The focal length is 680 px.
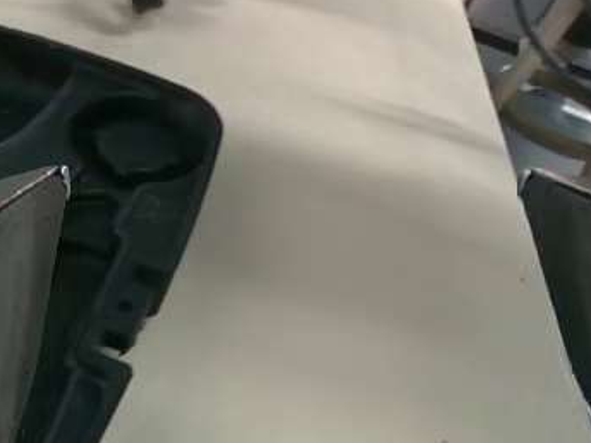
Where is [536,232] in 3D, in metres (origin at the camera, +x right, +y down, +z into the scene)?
(0.035, 0.001, 0.104)

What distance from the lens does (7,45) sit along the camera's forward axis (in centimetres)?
27.0

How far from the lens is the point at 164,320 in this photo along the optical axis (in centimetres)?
22.8

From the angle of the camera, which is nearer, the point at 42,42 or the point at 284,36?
the point at 42,42

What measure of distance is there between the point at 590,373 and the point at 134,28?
0.316 metres

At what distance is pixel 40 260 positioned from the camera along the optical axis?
8.9 cm

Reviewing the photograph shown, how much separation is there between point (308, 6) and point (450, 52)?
9.5 centimetres

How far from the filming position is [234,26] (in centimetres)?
38.4

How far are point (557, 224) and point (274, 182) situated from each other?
20.9 cm

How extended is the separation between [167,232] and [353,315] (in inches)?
2.94

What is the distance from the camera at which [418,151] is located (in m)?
0.344

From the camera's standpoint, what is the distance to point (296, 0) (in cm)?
42.8

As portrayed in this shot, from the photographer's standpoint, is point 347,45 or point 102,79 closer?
point 102,79

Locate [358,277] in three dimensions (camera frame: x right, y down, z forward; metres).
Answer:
(0.024, 0.021, 0.269)

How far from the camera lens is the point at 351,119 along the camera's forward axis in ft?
1.153

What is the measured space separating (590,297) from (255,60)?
298mm

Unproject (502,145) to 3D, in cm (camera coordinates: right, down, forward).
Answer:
(10.9, -4.1, 36.6)

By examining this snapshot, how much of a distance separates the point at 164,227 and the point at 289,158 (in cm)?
9.7

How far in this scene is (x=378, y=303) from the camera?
26.2 cm

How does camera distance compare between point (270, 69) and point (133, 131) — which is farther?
point (270, 69)

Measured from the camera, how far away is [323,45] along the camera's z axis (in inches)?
15.65
